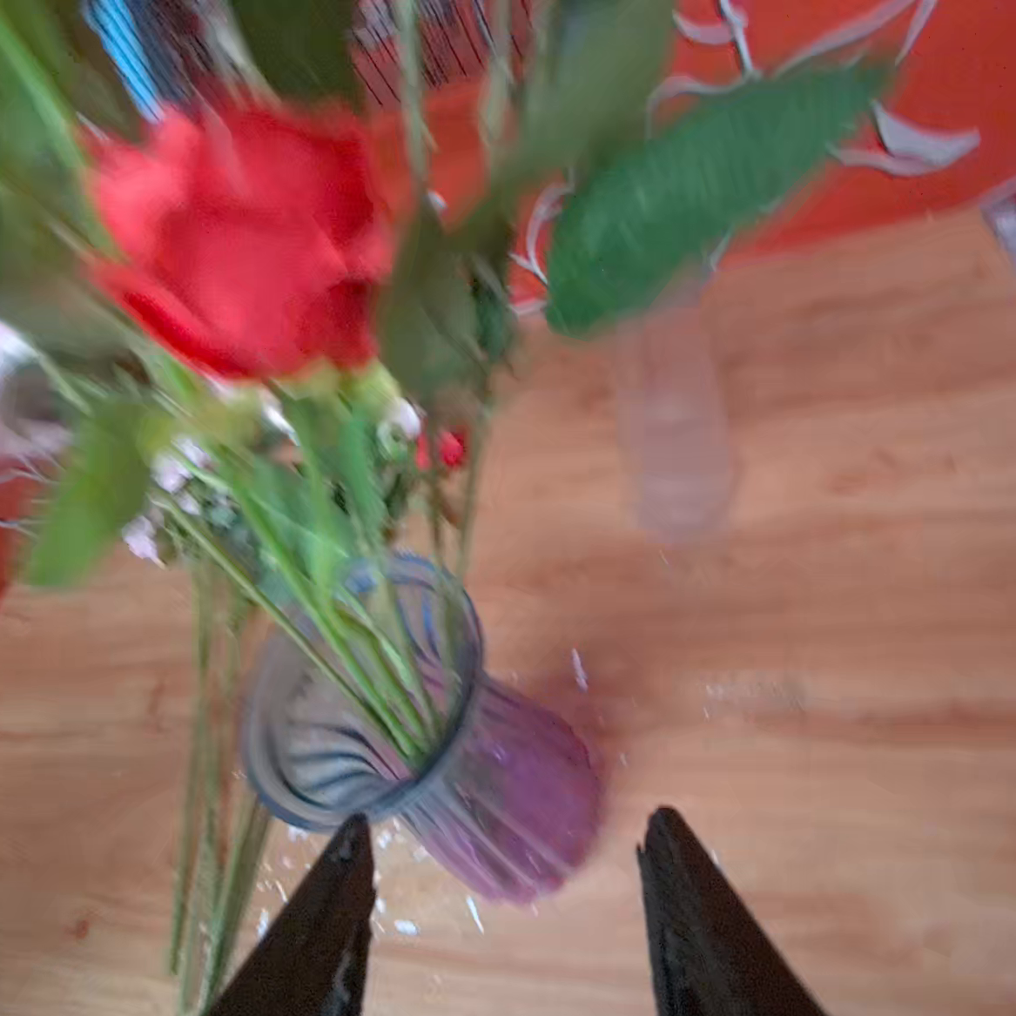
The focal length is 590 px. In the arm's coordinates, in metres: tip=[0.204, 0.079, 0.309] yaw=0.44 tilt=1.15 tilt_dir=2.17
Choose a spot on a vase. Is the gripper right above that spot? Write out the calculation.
Vase: pixel (512, 843)
Where the gripper would land: (697, 938)
Gap right in the image ≈ -0.076 m
Gap up in the image ≈ 0.037 m
Image right, in the arm's axes = (cos(yaw), sin(yaw)) = (cos(0.44), sin(0.44)) = (0.905, 0.426)
Image up, in the arm's axes = (-sin(yaw), cos(yaw)) = (-0.426, 0.905)
Move = gap right × image right + gap up × image up = -0.076 × (0.905, 0.426) + 0.037 × (-0.426, 0.905) = (-0.085, 0.001) m
Goal = tip + move = (0.204, 0.079) + (-0.085, 0.001) = (0.119, 0.080) m
Length of the move = √((-0.085)² + 0.001²) = 0.085 m
Lined up (within 0.02 m)? 0.085 ≥ 0.02, so no
